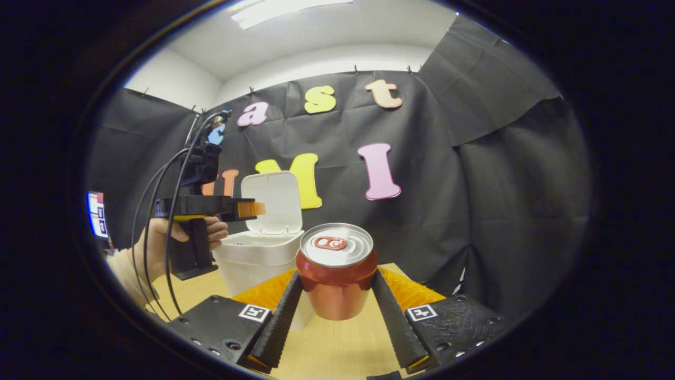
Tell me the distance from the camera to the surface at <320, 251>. 4.3 in
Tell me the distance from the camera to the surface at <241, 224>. 32.1 in
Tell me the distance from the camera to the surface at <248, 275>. 10.5 in
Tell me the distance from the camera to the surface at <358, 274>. 4.0 in
